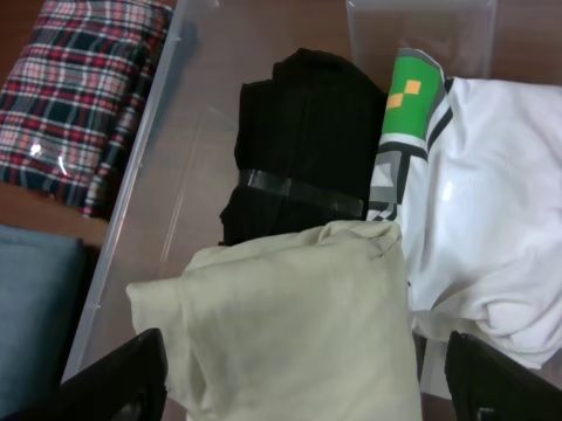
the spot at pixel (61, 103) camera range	377 mm
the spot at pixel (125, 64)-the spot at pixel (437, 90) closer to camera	The spot at pixel (437, 90)
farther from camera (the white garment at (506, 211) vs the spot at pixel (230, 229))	The spot at pixel (230, 229)
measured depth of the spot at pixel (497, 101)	238 mm
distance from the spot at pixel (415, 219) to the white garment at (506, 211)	55 mm
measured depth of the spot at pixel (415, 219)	231 mm
